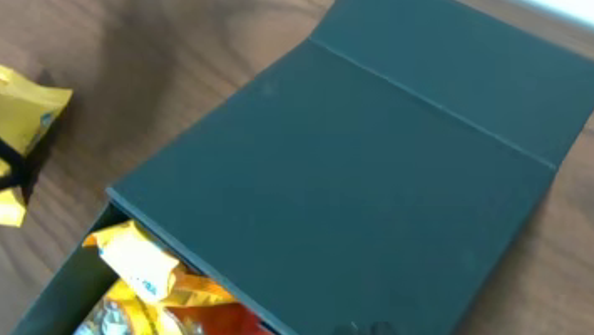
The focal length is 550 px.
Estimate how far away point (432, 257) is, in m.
0.29
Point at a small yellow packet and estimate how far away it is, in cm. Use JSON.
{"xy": [148, 267], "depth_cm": 29.6}
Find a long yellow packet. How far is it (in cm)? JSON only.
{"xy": [24, 106], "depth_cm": 41.7}
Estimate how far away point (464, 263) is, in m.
0.29
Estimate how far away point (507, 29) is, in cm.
37.6
